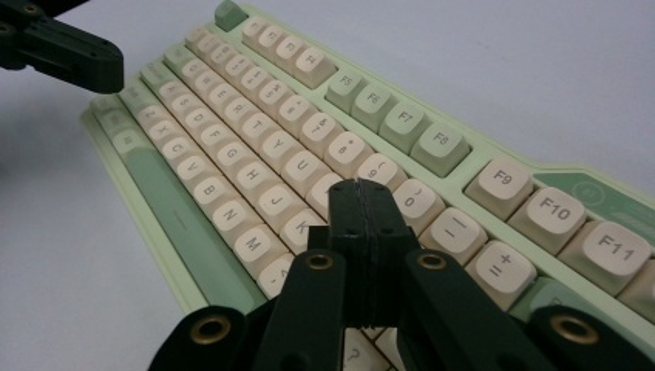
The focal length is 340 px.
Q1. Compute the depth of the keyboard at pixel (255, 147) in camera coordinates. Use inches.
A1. 6.6

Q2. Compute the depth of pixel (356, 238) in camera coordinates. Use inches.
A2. 2.9

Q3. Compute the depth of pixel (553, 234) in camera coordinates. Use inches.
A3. 4.3

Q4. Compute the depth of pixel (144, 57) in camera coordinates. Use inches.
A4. 11.2

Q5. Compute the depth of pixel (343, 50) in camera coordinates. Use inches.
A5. 9.6

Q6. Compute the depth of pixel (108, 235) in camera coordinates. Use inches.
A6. 7.4

